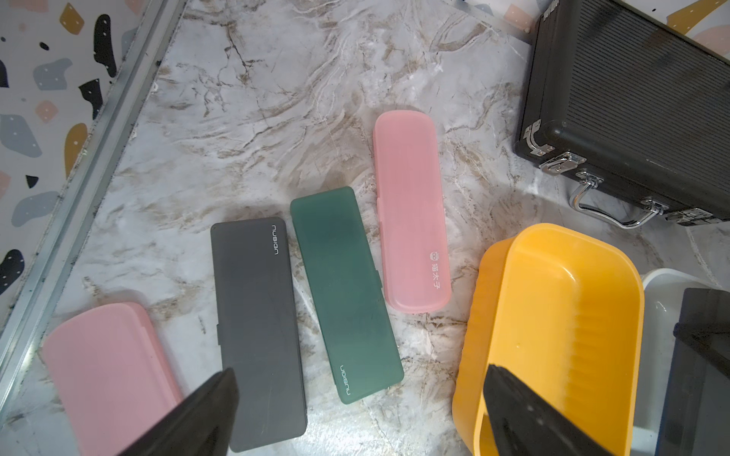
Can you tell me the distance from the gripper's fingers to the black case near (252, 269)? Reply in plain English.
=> 18.2 cm in a straight line.
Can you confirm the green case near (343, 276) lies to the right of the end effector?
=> no
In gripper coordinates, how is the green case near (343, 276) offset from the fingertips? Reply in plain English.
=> Go 1.8 cm to the left, 6.3 cm down and 15.4 cm forward.
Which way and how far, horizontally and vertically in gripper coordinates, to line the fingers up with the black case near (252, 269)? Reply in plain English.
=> In gripper coordinates, pointing the fingers straight at the black case near (252, 269) calls for a shift of 10.3 cm to the left and 4.8 cm down.
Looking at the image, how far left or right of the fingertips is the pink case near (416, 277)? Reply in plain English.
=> It comes to 6.2 cm to the right.
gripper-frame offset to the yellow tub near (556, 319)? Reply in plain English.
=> In the end effector's own frame, reaching the yellow tub near (556, 319) takes a move of 24.5 cm to the right, 14.2 cm down and 18.0 cm forward.
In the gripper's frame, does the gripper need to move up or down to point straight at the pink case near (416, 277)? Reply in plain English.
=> To aim directly at the pink case near (416, 277), the end effector must shift, in its own frame, down.
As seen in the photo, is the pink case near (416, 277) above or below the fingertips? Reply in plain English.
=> In the photo, the pink case near (416, 277) is above the fingertips.
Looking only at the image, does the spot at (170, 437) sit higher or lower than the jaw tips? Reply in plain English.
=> The spot at (170, 437) is lower in the image.
